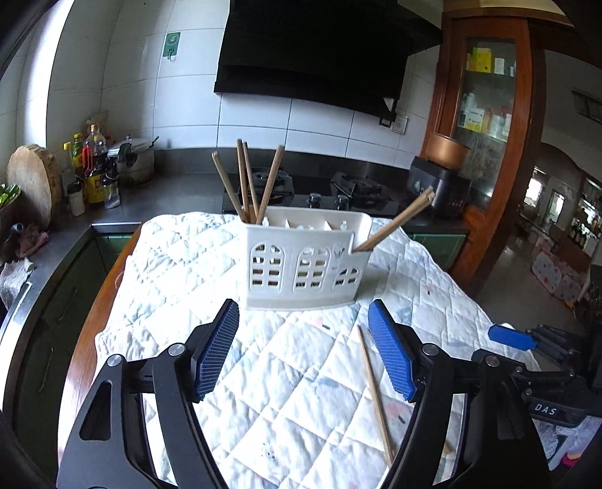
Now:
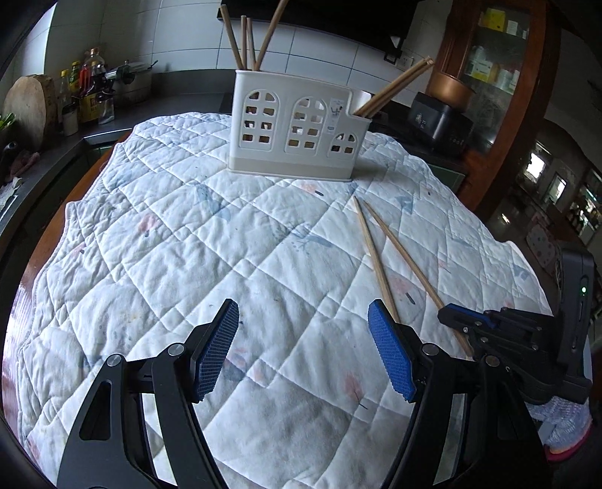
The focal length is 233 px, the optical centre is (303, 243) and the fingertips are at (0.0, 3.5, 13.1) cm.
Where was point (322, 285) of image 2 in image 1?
[330, 423]
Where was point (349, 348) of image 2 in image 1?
[351, 465]
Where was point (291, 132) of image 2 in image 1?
[297, 277]
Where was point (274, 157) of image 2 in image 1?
[283, 296]
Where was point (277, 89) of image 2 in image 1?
[281, 241]
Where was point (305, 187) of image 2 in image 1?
[313, 321]
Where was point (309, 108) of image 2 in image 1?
[313, 255]
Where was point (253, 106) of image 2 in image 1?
[259, 257]
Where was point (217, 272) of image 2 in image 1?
[249, 419]
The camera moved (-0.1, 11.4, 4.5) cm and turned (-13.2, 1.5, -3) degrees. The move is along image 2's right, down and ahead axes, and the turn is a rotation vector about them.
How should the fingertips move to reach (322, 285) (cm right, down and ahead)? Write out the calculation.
In image 1: (330, 423)
Lens distortion: too large to triangulate
Depth ≈ 19.7 cm
Right of the camera = (x − centre x) × depth / focal length = (322 − 303) × 19.7 / 233 = 1.6 cm
Down from the camera = (y − centre y) × depth / focal length = (285 − 243) × 19.7 / 233 = 3.6 cm
From the fingertips = (right, down, depth) − fingertips = (1.6, 3.6, 19.7) − (0.0, 3.5, 13.1) = (1.6, 0.1, 6.6) cm
If I closed now, would that point be between the fingertips? no
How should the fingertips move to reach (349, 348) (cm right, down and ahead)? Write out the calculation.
In image 1: (351, 465)
Lens distortion: too large to triangulate
Depth ≈ 15.9 cm
Right of the camera ≈ 3.4 cm
Down from the camera ≈ 7.9 cm
From the fingertips = (right, down, depth) − fingertips = (3.4, 7.9, 15.9) − (0.0, 3.5, 13.1) = (3.4, 4.4, 2.8) cm
If I closed now, would that point be between the fingertips? no
